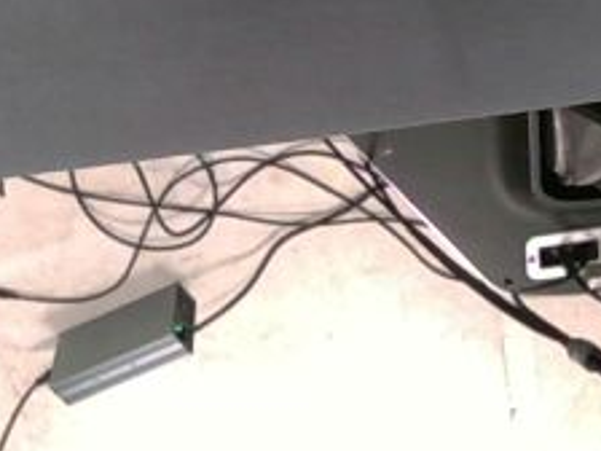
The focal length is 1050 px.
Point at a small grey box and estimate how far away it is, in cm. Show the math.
Location: (140, 334)
Edge pixels: (53, 372), (194, 313)
Size in pixels = sqrt((194 - 53)**2 + (372 - 313)**2) = 153 px
Real size ~ 21.1 cm
Depth = focal length * real size / size in pixels = 1050 * 21.1 / 153 = 144.8 cm
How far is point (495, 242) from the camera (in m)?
1.01
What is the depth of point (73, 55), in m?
0.24
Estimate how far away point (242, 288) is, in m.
1.44
